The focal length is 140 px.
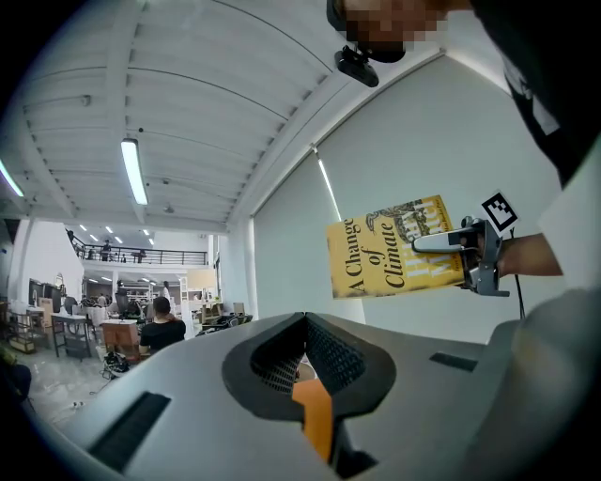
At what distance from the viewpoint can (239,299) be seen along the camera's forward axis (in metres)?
2.366

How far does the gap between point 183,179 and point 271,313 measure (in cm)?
235.8

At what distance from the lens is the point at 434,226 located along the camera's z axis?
199 millimetres

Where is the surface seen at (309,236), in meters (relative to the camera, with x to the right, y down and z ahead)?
(0.053, -0.066, 1.424)

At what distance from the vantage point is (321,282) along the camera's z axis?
50.68 inches

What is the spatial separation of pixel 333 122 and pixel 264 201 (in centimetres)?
145.8

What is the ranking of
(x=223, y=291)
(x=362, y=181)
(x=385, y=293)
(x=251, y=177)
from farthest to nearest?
(x=223, y=291) > (x=251, y=177) > (x=362, y=181) > (x=385, y=293)

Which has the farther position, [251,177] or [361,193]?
[251,177]

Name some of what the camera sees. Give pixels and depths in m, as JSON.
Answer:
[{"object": "book", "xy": [395, 249], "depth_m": 0.238}]

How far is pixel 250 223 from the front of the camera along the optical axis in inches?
96.97

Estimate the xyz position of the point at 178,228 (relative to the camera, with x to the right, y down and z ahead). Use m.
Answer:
(-2.589, -0.292, 2.381)

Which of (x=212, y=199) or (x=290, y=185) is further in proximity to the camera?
(x=212, y=199)

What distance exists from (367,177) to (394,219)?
91.3 centimetres

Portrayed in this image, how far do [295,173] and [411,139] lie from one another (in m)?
1.263

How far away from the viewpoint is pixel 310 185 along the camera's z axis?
144.0 centimetres

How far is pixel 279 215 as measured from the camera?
1.835 metres

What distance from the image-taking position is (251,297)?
2088 millimetres

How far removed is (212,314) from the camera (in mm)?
2857
